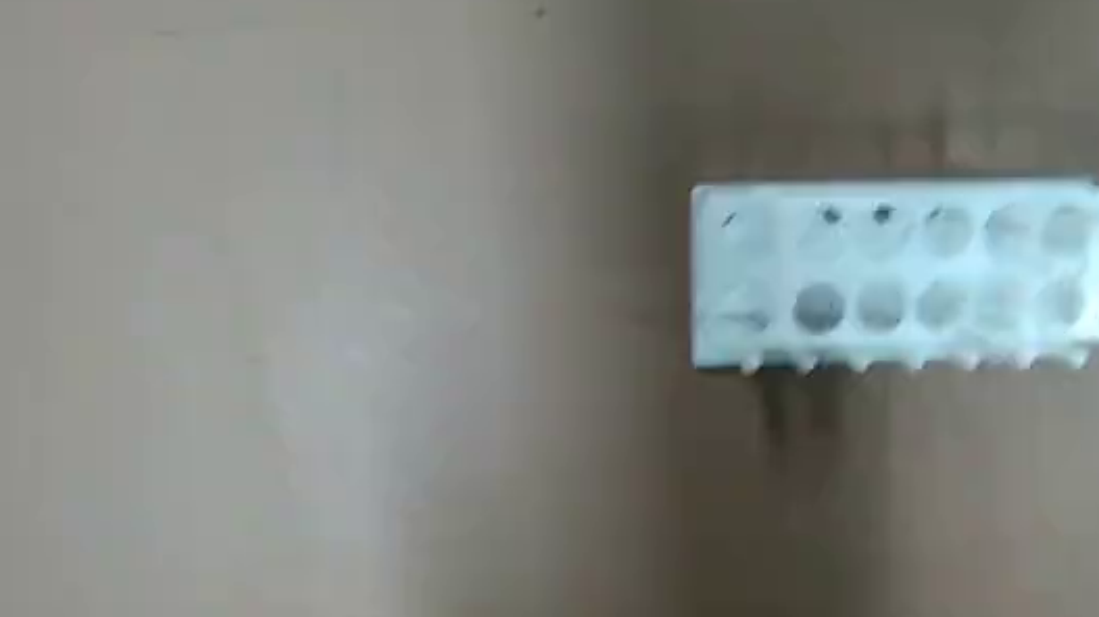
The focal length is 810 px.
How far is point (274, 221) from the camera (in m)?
0.437
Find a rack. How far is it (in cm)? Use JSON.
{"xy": [947, 278], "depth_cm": 36.6}
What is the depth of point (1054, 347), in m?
0.395
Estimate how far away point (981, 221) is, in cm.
36.1
